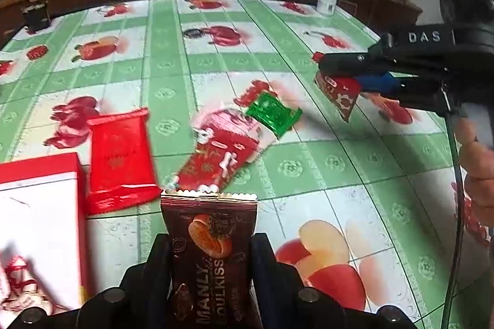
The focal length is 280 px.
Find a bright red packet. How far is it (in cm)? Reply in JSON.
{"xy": [119, 156], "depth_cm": 23.0}
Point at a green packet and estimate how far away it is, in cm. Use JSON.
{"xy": [273, 110], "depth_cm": 27.5}
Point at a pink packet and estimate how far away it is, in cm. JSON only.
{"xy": [226, 118], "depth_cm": 24.6}
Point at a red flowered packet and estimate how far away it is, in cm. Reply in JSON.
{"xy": [215, 161], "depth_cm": 21.4}
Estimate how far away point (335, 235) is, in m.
0.20
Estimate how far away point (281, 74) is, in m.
0.36
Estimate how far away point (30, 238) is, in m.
0.18
